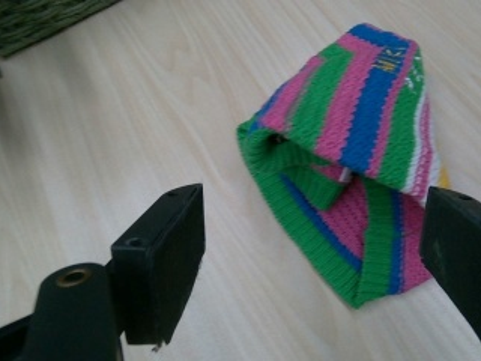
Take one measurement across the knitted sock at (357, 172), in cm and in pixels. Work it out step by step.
Actual span ≈ 10.7 cm
Edge pixels: (278, 220), (430, 129)
Span in pixels = √((430 - 278)² + (220 - 129)²) = 177 px
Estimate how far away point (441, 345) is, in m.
0.181
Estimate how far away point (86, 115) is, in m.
0.270
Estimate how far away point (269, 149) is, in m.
0.182
